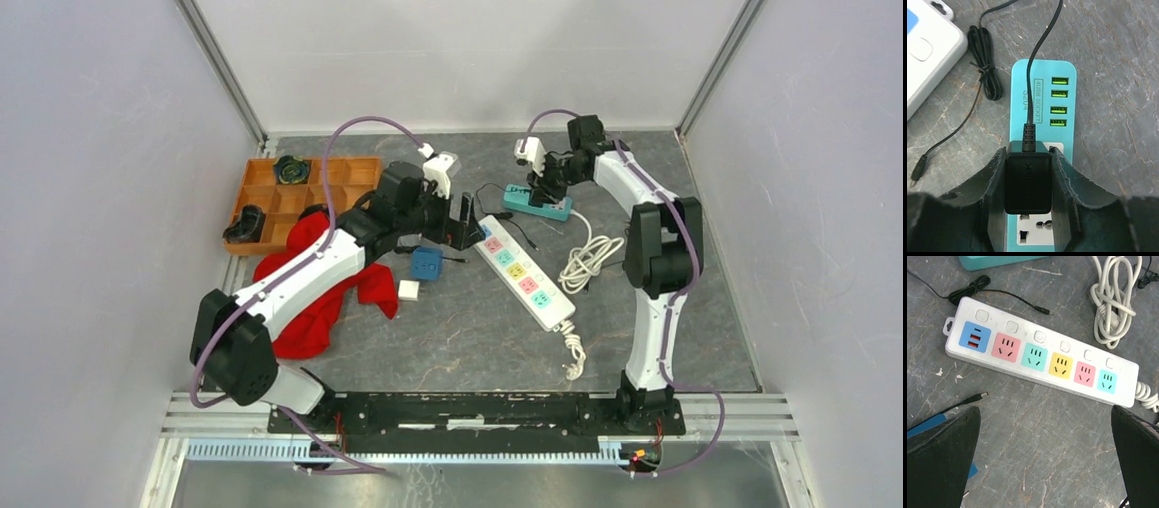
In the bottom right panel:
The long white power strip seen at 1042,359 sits 32.4 cm from the camera.
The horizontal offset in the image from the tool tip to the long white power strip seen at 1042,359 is 0.5 cm left.
